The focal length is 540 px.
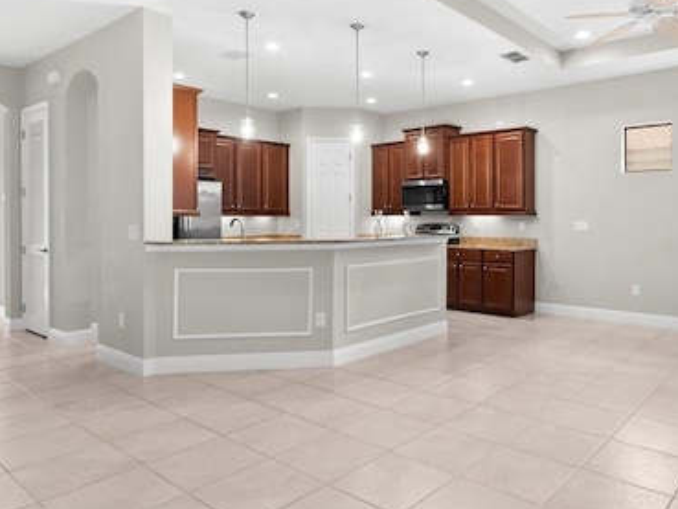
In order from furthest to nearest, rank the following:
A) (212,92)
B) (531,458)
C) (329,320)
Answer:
1. (212,92)
2. (329,320)
3. (531,458)

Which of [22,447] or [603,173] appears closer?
[22,447]

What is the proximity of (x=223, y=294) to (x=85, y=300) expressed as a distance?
2125 mm

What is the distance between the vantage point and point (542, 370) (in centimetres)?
438

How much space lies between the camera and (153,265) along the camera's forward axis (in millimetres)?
4765

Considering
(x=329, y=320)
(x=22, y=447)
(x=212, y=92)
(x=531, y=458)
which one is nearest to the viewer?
(x=531, y=458)

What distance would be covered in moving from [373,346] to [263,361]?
0.99 metres

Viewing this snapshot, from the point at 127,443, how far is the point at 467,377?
2.36 m

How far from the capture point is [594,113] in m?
6.23

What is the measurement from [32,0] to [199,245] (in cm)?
233

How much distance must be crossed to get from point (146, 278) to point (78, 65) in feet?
7.95

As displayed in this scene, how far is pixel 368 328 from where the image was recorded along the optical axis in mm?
5062

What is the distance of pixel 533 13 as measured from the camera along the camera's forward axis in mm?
4710

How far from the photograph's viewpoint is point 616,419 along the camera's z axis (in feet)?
10.7

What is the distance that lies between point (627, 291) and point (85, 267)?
6.00 meters

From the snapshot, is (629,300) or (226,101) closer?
(629,300)

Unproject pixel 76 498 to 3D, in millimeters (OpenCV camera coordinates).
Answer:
(-1148, 1093, 2790)

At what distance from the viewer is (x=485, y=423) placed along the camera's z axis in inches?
131

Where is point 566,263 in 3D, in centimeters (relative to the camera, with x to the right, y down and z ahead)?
(296, 13, 664)

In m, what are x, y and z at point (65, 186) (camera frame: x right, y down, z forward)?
(-2.68, -0.71, 6.01)

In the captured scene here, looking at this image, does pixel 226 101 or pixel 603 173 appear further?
pixel 226 101

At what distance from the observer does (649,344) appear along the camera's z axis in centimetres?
505

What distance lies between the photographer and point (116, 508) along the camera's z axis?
2678 millimetres
